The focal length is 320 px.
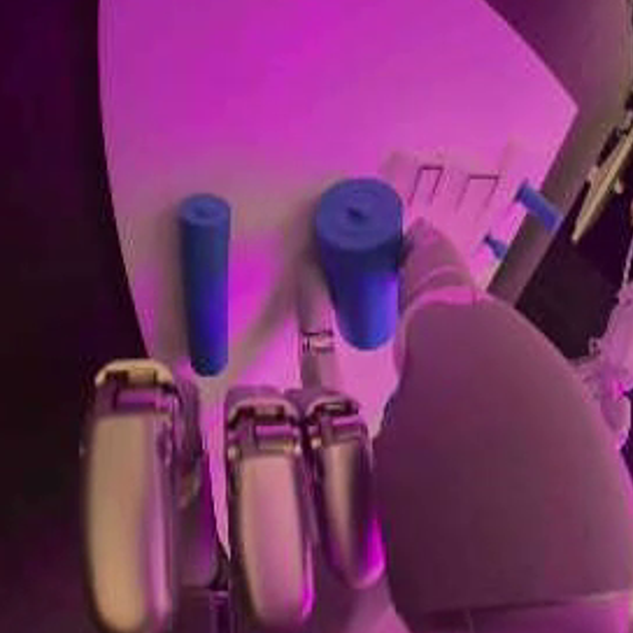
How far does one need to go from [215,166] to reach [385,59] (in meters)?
0.066

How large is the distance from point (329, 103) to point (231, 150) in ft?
0.114

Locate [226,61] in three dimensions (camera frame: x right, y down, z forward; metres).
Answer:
(-0.026, -0.053, 0.073)

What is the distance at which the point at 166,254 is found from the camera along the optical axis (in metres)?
0.093

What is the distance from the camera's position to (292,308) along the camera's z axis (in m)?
0.144

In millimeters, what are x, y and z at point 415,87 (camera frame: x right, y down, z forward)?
(37, -77, 113)

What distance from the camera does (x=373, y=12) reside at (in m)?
0.085

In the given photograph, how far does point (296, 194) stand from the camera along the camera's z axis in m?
0.112

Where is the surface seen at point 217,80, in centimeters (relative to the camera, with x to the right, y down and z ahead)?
(-2.8, -4.9, 7.4)

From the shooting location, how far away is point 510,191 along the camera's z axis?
228 mm

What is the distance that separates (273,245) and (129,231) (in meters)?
0.052

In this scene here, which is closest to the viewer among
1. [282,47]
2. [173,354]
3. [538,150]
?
[282,47]

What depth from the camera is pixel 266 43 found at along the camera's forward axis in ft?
0.248

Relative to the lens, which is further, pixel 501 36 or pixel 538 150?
pixel 538 150

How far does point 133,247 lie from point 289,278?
6.4 centimetres

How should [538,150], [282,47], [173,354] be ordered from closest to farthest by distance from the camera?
[282,47] < [173,354] < [538,150]

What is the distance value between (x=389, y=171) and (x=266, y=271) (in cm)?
6.4

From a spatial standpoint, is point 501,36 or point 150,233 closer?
point 150,233

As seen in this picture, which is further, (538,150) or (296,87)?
(538,150)

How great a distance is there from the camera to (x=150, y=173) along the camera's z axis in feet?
0.253

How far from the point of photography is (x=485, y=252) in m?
0.265

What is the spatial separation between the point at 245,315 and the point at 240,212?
0.123 ft

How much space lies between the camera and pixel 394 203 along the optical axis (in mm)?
111
